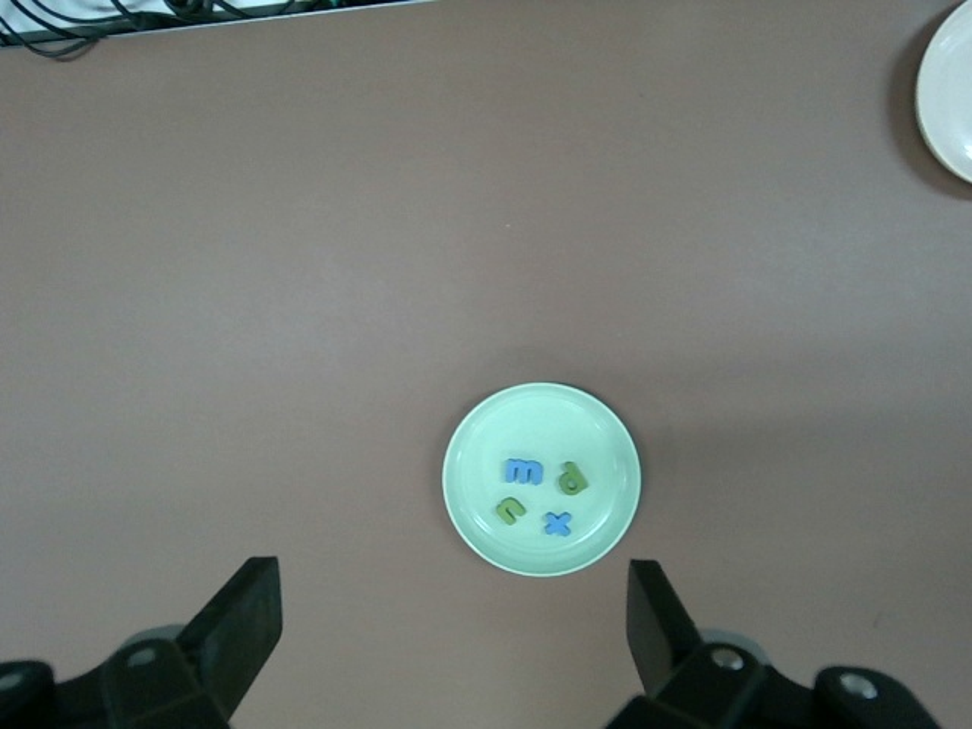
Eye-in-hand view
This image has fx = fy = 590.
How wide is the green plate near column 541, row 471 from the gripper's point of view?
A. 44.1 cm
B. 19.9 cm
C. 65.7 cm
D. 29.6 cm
B
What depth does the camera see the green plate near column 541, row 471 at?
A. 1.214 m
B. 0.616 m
B
